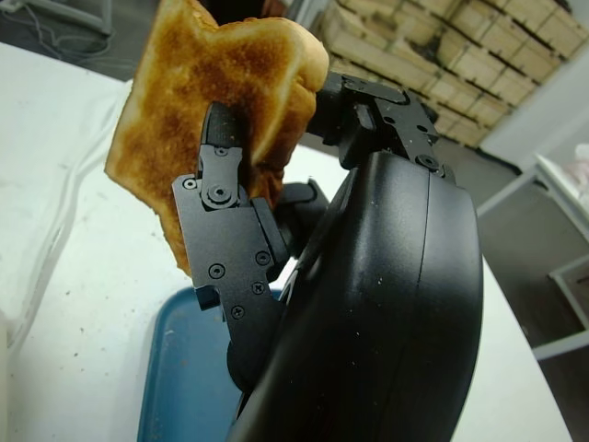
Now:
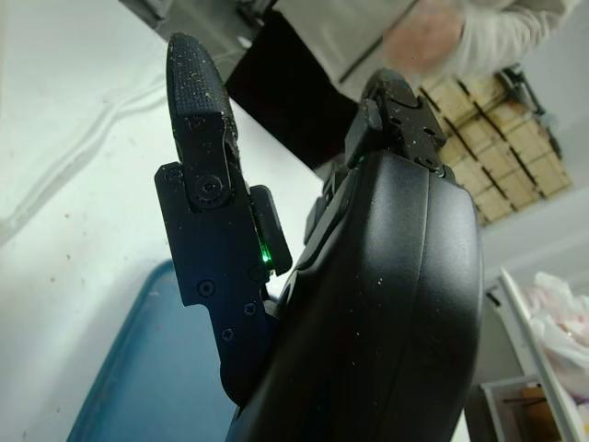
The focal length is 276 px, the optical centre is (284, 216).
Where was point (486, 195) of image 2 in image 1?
[503, 80]
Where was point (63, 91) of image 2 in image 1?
[23, 176]
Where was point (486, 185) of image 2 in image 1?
[499, 69]
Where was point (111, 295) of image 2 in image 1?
[131, 347]
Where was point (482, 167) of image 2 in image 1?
[489, 51]
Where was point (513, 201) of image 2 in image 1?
[534, 75]
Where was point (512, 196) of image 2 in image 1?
[530, 71]
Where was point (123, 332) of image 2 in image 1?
[152, 377]
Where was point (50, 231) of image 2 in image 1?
[58, 313]
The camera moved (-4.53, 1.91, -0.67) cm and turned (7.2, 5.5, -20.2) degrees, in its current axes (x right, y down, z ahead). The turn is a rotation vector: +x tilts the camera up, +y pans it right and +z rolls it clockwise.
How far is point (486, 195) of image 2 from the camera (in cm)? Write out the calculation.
Match in image 1: (503, 80)
Lens distortion: small
Without the rotation = (503, 80) rotated by (-7.2, -5.5, 20.2) degrees = (480, 197)
Parallax in x = 480 - 486 = -6 px, too small to triangulate
Depth ≈ 290.9 cm
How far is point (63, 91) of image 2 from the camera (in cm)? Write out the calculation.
Match in image 1: (23, 176)
Lens distortion: small
Without the rotation = (23, 176) rotated by (-7.2, -5.5, 20.2) degrees = (5, 110)
Parallax in x = 5 - 63 = -58 px
Pixels from centre = 5 - 284 = -279 px
Depth = (focal length × move right - pixels from centre × move ahead) / parallax = (276 × (-4.53) - (-279) × (-0.67)) / (-58) = (-1250.28 - 186.93) / (-58) = -1437.21 / (-58) = 24.8 cm
